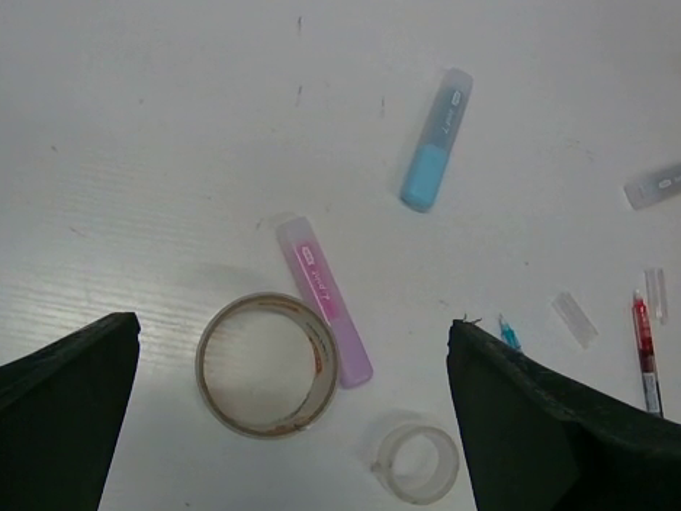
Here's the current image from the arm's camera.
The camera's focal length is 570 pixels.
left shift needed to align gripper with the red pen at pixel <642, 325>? No.
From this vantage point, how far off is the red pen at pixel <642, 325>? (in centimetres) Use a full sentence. The range from the camera to the red pen at pixel <642, 325> is 44.6 centimeters.
